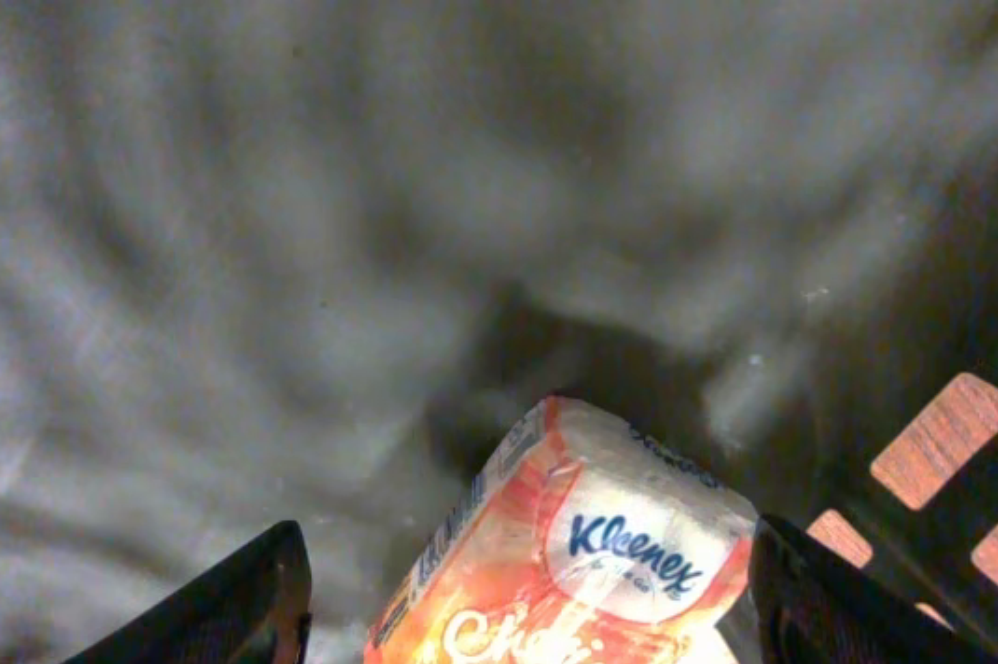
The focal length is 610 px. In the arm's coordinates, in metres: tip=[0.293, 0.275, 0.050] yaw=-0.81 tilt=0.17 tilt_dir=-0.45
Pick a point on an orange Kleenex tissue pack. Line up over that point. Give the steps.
Orange Kleenex tissue pack: pixel (625, 532)
Where the gripper would land: (513, 487)
Error right in the image ≈ 0.020 m
Error up in the image ≈ -0.009 m
Image right, in the arm's axes = (cos(yaw), sin(yaw)) = (cos(-0.81), sin(-0.81)) = (0.689, -0.724)
Image up, in the arm's axes = (-sin(yaw), cos(yaw)) = (0.724, 0.689)
Move = error right * image right + error up * image up = 0.020 * (0.689, -0.724) + (-0.009) * (0.724, 0.689) = (0.007, -0.021) m
New position = tip + move = (0.293, 0.275) + (0.007, -0.021) = (0.300, 0.254) m
Distance to move = sqrt(0.007^2 + (-0.021)^2) = 0.022 m
Lined up already (within 0.02 m)? 0.022 >= 0.02, so no
